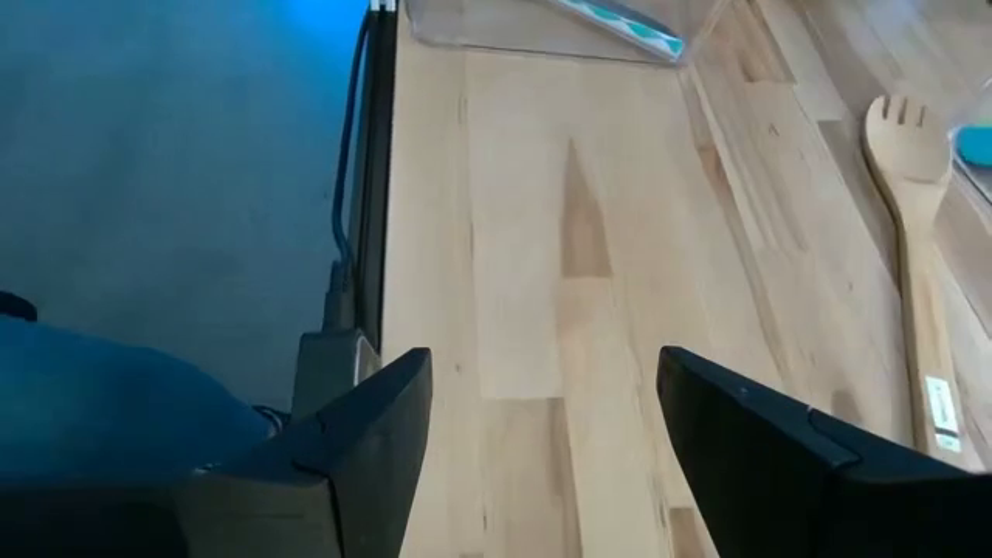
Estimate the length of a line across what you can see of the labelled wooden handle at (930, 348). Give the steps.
True span ≈ 2.5 cm
Edges: (907, 351), (949, 347)
Span in the image = √((949 − 907)² + (351 − 347)²) = 42 px
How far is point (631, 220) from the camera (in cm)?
32.0
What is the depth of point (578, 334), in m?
0.279
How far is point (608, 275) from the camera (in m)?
0.299
